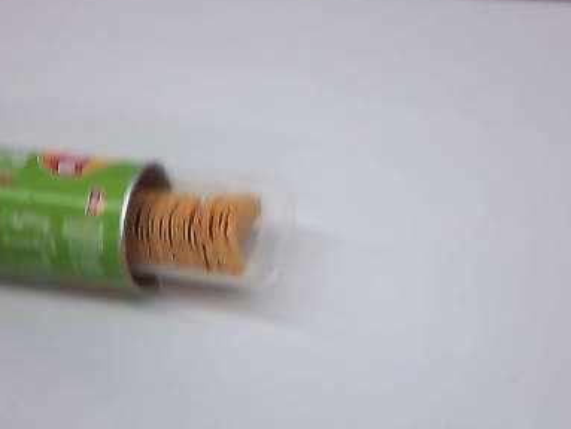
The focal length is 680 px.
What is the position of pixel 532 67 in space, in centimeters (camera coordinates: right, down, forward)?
(15.8, -9.3, 43.6)

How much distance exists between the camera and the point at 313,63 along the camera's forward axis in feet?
1.505

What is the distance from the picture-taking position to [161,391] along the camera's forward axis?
1.176 ft

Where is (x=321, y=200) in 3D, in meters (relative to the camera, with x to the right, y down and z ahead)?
(0.021, -0.008, 0.407)

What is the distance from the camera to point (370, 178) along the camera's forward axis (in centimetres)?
41.1

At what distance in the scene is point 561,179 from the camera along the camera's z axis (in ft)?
1.297

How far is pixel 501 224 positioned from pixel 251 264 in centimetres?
14.6

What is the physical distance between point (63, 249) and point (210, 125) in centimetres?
14.3

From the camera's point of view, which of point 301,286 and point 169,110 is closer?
point 301,286

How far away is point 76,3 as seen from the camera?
1.670 feet

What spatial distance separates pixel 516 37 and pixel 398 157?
0.119 m

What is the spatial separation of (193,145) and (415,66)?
153 millimetres

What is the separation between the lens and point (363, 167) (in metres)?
0.415

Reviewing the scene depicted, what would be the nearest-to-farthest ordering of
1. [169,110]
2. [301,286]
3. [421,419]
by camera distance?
[421,419], [301,286], [169,110]

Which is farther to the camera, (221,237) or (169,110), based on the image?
(169,110)

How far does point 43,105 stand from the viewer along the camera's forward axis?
1.531 ft

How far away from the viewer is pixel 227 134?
43.8 cm

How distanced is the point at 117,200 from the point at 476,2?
283 mm

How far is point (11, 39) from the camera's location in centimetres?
50.0

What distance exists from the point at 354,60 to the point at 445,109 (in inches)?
2.79

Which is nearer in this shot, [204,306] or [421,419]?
[421,419]

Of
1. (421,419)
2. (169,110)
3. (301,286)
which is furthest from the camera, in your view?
(169,110)

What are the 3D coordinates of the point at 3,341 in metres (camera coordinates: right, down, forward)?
(-0.158, 0.072, 0.384)
